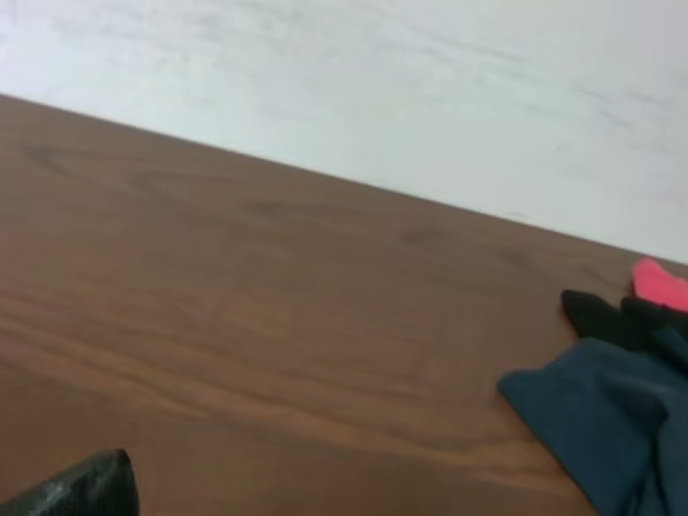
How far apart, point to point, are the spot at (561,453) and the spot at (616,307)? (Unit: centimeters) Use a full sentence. Taking depth into account, the spot at (561,453) and the spot at (616,307) are 19.1 centimeters apart.
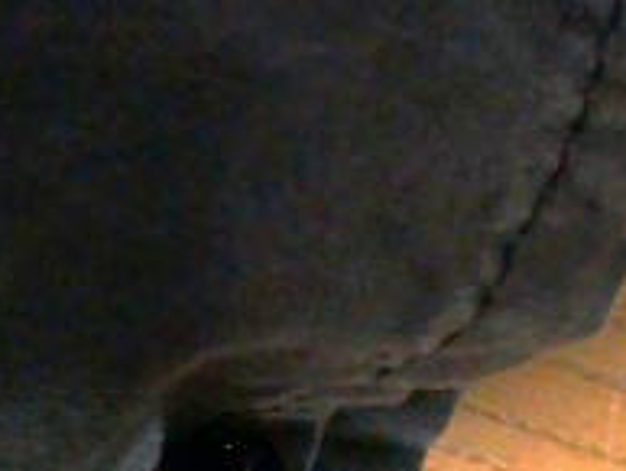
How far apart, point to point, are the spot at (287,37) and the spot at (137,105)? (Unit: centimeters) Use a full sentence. Taking depth into account, the spot at (287,37) and the spot at (137,105) are 1.4 centimeters apart.
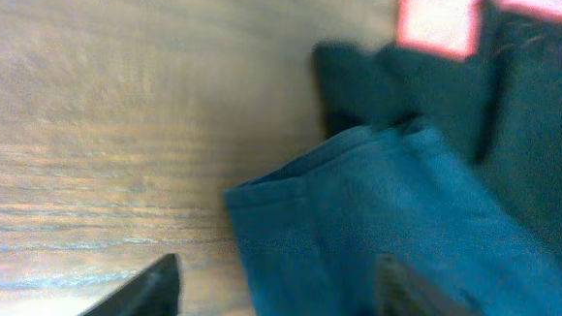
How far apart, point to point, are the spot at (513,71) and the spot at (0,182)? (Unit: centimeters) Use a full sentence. Taking depth into account, the spot at (513,71) and the spot at (0,182) are 34.9 centimeters apart.
